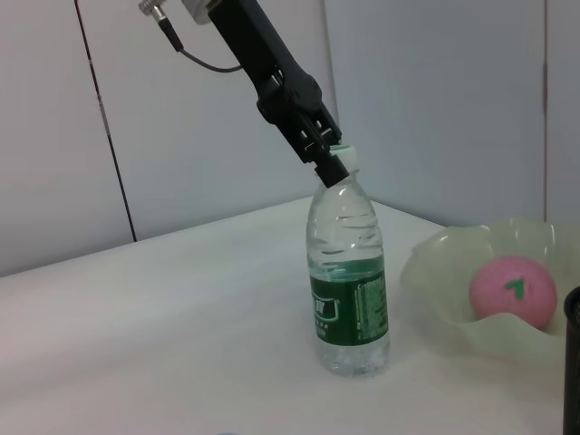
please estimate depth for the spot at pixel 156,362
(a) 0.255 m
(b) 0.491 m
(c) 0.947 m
(b) 0.491 m
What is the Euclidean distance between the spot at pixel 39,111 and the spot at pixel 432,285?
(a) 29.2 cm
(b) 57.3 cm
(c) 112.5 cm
(b) 57.3 cm
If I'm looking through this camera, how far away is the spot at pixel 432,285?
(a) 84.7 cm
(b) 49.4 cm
(b) 49.4 cm
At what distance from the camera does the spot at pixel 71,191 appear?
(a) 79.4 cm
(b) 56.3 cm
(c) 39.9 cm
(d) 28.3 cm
(a) 79.4 cm
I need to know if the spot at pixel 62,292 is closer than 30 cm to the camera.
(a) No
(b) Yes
(a) No
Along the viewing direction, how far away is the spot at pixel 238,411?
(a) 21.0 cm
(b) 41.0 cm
(b) 41.0 cm
